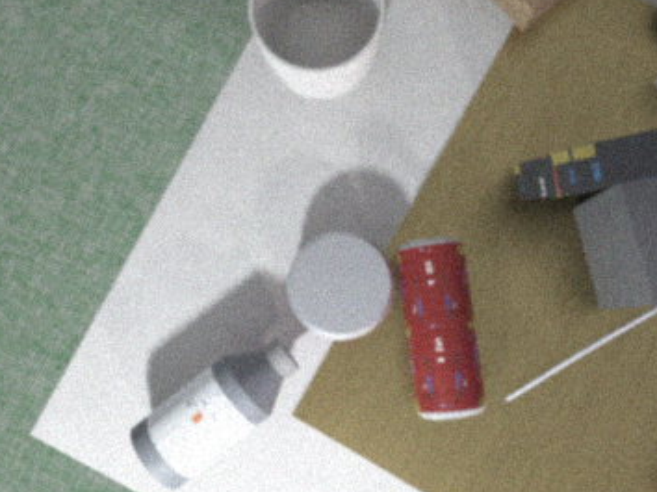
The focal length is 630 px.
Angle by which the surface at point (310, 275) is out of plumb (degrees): 90°
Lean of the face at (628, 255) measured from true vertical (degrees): 0°
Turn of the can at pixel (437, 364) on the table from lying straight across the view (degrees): 84°
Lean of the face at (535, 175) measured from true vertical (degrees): 0°
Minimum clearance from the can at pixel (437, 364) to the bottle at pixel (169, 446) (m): 0.086 m
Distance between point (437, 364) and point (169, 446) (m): 0.201 m
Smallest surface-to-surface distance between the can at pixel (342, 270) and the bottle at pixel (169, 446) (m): 0.023 m
